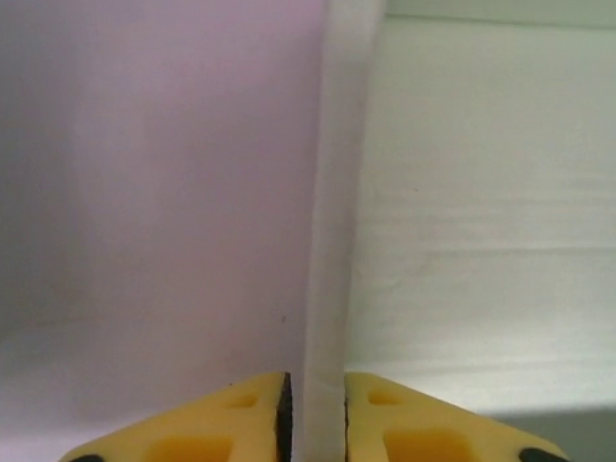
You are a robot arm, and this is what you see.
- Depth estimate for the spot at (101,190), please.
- 0.09 metres
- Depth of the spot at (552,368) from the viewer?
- 0.11 metres
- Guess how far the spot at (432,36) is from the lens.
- 0.10 metres
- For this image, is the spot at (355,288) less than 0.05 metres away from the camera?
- no
